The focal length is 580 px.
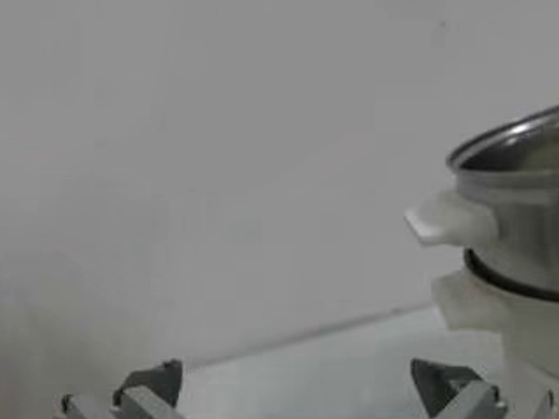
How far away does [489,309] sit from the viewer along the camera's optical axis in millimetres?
360

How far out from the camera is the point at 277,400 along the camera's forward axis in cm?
59.1

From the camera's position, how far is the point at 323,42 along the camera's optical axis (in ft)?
2.192

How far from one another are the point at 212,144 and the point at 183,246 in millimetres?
134

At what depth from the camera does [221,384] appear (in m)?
0.666

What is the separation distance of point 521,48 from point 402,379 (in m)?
0.389

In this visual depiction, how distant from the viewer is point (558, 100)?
0.666 m

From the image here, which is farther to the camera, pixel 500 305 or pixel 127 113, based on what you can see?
pixel 127 113

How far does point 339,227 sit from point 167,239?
0.216 metres

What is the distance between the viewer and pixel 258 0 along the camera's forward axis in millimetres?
663

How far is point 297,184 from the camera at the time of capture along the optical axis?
2.308 ft

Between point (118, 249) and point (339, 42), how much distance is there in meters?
0.371

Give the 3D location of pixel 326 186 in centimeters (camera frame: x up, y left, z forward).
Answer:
(2.7, -5.7, 70.2)

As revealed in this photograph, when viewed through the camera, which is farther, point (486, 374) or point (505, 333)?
point (486, 374)

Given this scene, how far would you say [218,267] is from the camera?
0.730 meters

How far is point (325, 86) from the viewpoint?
67.8 centimetres

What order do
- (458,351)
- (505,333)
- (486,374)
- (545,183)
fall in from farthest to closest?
(458,351) → (486,374) → (505,333) → (545,183)

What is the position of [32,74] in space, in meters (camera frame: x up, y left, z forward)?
(0.163, 0.299, 0.696)

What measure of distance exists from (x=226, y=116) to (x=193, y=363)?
325 millimetres

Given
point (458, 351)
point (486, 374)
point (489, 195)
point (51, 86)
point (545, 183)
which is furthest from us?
point (51, 86)

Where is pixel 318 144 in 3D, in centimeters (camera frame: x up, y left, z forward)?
(7.6, -4.5, 69.2)

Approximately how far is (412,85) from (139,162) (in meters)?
0.339

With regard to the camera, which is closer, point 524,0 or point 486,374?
point 486,374
